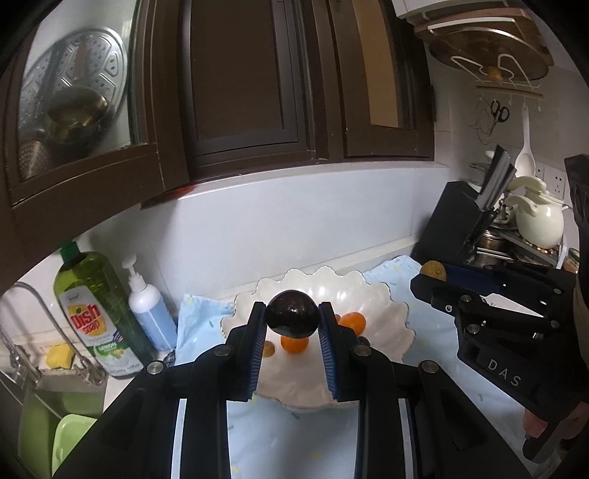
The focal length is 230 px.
pixel (346, 167) depth (from camera) (inches) ... 17
pixel (120, 247) depth value (inches) ... 12
lens-to-pixel (285, 168) distance (inches) ... 17
depth offset pixel (187, 299) relative to pixel (478, 319) (inches) ... 12
